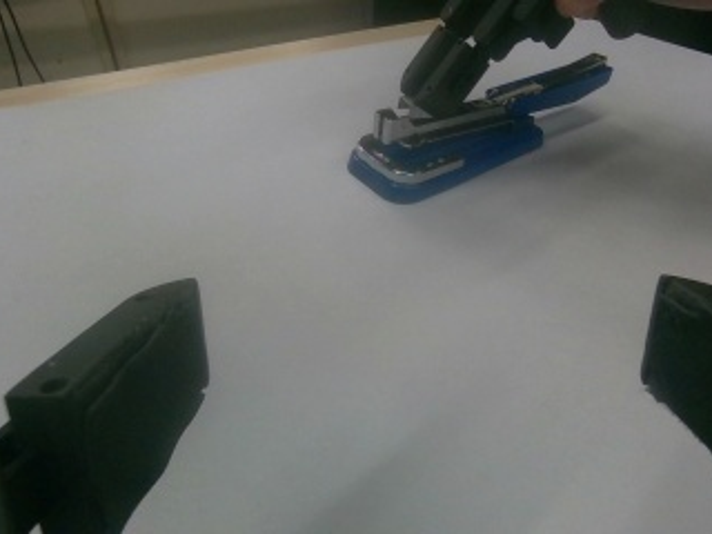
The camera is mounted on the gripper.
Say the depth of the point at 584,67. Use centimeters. Roughly 33.6 cm.
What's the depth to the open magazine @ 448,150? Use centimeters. Roughly 28.1 cm.
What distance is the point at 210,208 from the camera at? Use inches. Roughly 10.2 in.
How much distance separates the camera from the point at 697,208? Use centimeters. Roughly 27.4 cm.
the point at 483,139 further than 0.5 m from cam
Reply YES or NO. NO.
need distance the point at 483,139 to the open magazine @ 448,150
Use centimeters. Roughly 3.2 cm.
